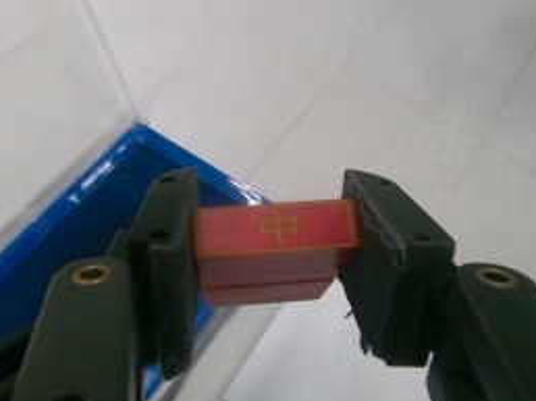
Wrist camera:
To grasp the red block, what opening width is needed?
The span of the red block from edge to edge is 1.4 inches.
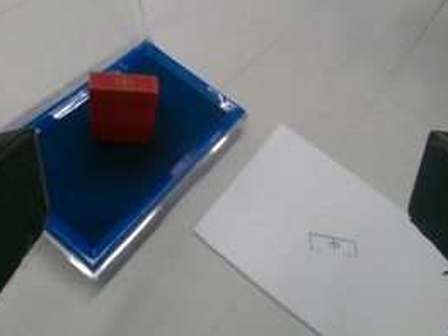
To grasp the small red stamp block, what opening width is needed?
The span of the small red stamp block from edge to edge is 1.2 inches.
